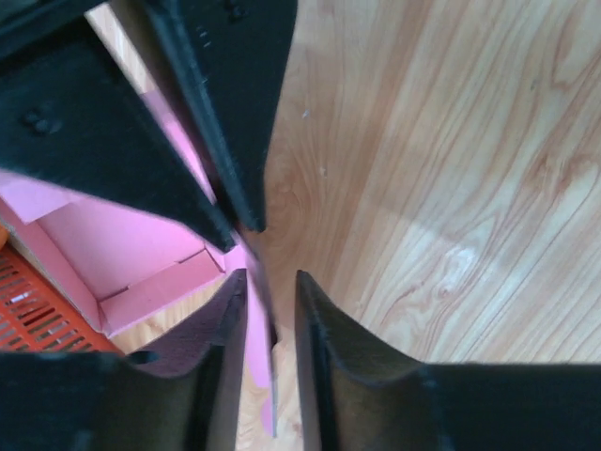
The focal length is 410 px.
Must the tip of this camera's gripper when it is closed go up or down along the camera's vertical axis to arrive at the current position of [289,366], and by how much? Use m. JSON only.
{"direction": "down", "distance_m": 0.078}

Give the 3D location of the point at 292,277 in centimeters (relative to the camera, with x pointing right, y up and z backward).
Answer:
(-0.5, -3.0, -23.6)

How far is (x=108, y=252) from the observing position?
232 millimetres

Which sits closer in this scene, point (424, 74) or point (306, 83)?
point (424, 74)

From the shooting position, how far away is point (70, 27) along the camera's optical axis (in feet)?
0.171

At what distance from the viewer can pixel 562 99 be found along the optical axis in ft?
0.421

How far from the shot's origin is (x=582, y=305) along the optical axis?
0.151 meters

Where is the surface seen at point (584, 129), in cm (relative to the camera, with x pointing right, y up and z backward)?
(8.7, 2.9, -12.9)

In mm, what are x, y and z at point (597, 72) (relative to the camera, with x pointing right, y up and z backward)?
(85, 44, -121)

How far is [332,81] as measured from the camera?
169 millimetres

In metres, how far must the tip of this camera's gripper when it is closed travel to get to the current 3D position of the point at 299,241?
0.073

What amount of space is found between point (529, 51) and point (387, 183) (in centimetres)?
6.8

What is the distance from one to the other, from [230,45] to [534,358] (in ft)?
0.562

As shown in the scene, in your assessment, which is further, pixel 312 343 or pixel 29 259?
pixel 29 259

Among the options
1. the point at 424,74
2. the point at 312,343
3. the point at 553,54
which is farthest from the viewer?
the point at 424,74

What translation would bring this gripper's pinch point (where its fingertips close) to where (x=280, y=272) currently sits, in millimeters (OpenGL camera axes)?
(-1, -9, -92)

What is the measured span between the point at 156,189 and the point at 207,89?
0.075 feet

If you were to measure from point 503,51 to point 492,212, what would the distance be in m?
0.056

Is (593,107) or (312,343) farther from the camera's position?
(593,107)

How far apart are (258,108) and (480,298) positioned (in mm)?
135

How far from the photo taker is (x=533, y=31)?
125 millimetres

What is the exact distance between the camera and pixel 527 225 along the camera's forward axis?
15.1 centimetres

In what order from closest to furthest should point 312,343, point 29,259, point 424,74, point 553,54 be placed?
point 312,343 < point 553,54 < point 424,74 < point 29,259

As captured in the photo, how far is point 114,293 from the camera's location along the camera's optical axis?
246 millimetres

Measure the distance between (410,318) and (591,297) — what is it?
7.3cm

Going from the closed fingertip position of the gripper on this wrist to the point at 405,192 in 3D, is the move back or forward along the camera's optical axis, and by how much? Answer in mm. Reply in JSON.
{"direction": "forward", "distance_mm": 23}

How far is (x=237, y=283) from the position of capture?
12.7 centimetres
